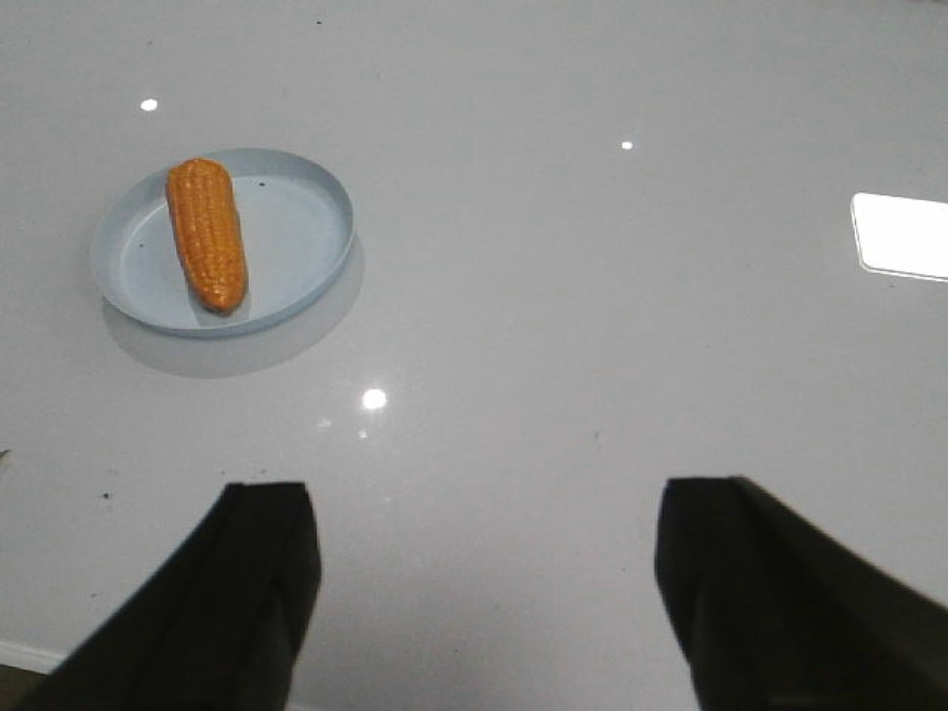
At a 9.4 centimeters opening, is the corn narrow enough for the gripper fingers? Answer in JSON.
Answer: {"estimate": true}
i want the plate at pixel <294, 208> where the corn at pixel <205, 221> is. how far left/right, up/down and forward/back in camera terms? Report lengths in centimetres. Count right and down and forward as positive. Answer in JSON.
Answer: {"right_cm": -4.4, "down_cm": 2.1, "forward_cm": -6.6}
